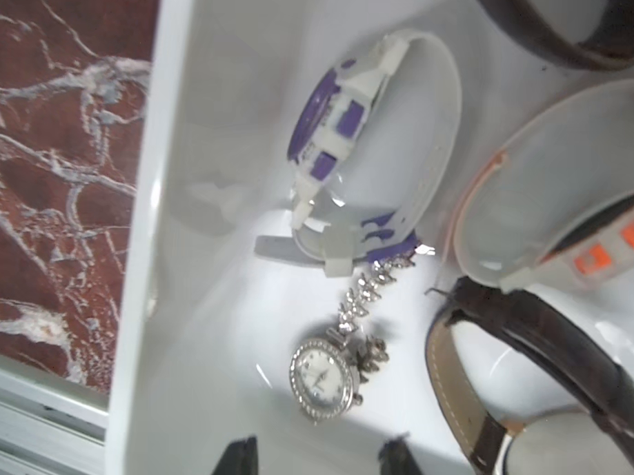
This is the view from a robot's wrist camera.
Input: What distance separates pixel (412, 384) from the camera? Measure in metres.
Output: The camera is 0.170 m from pixel (412, 384).
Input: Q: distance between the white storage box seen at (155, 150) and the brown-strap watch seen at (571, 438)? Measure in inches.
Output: About 5.9 in apart.
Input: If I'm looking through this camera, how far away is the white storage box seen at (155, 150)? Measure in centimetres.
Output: Roughly 8.7 cm from the viewpoint.
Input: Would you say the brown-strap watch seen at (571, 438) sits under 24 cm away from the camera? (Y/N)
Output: Y.
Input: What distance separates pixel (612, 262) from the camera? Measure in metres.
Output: 0.108 m, roughly.
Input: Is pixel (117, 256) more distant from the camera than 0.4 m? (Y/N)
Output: N.
